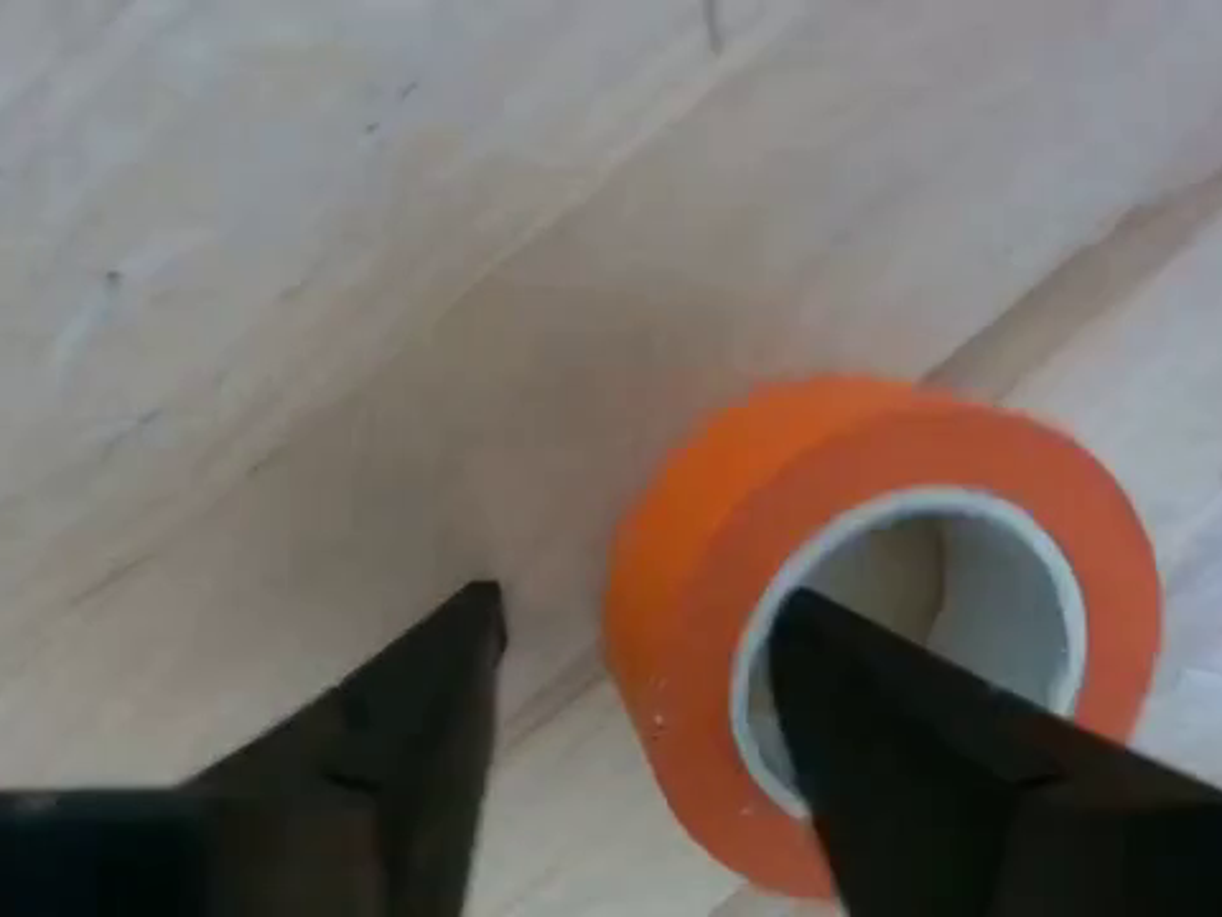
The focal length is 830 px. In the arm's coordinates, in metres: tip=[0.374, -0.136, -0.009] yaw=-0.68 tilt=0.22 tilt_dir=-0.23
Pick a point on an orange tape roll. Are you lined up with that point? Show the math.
Orange tape roll: pixel (879, 485)
Where the gripper would land: (627, 611)
Error right in the picture: about 0.017 m
Error up in the picture: about 0.024 m
Picture right, in the arm's axes = (cos(yaw), sin(yaw)) = (cos(-0.68), sin(-0.68)) = (0.778, -0.629)
Picture up, in the arm's axes = (-sin(yaw), cos(yaw)) = (0.629, 0.778)
Move = error right * picture right + error up * picture up = 0.017 * (0.778, -0.629) + 0.024 * (0.629, 0.778) = (0.028, 0.008) m
Target = tip + move = (0.374, -0.136) + (0.028, 0.008) = (0.402, -0.128) m
Length of the move = sqrt(0.028^2 + 0.008^2) = 0.029 m
Lined up (within 0.02 m)? 0.029 >= 0.02, so no
